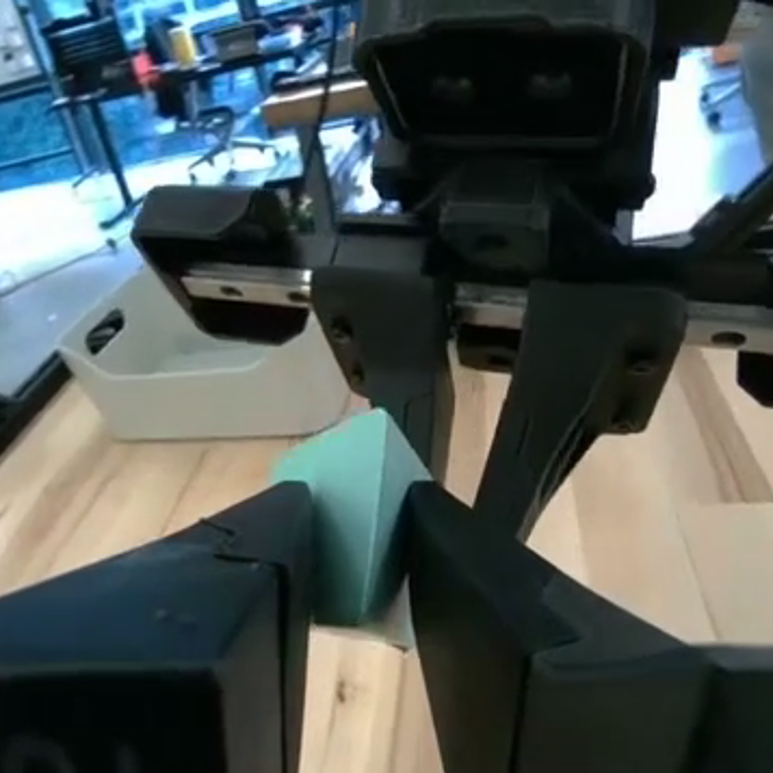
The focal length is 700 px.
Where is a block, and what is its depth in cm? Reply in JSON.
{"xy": [345, 520], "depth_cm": 9.7}
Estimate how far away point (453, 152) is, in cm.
16.2
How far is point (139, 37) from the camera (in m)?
3.900
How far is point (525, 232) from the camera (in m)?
0.152
